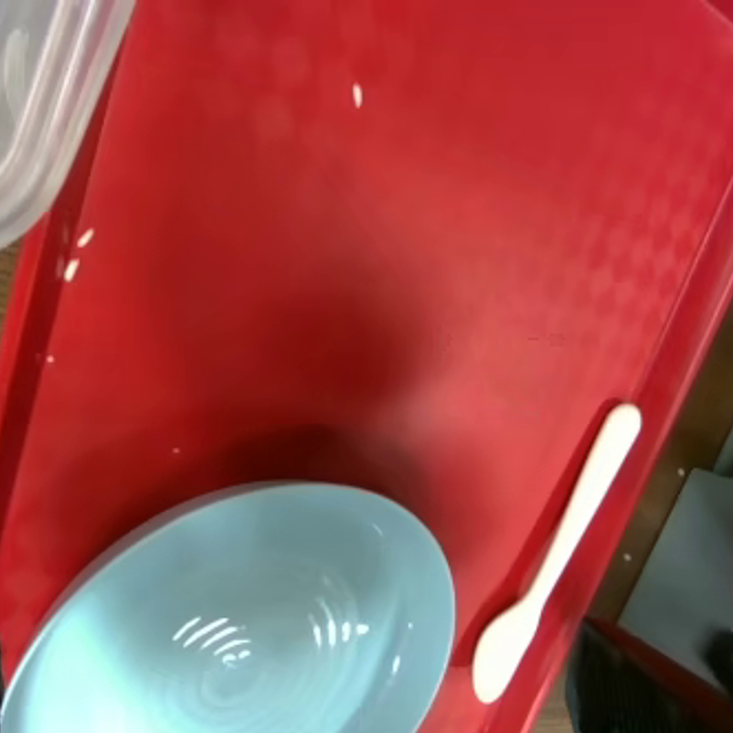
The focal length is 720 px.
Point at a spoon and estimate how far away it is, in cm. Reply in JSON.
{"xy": [506, 636], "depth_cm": 34.6}
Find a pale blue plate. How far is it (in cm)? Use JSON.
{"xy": [232, 665], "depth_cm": 27.8}
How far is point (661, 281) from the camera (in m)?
0.321
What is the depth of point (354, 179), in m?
0.233
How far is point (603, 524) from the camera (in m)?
0.353
